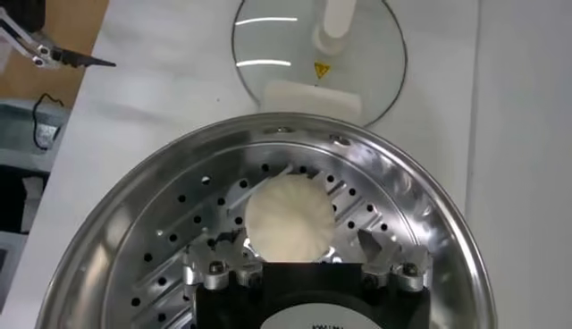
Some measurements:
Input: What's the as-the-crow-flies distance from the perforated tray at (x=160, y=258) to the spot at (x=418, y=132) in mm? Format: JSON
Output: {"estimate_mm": 410}
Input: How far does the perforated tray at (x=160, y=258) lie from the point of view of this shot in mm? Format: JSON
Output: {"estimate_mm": 242}
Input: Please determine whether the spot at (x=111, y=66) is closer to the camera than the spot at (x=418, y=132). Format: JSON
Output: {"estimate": true}
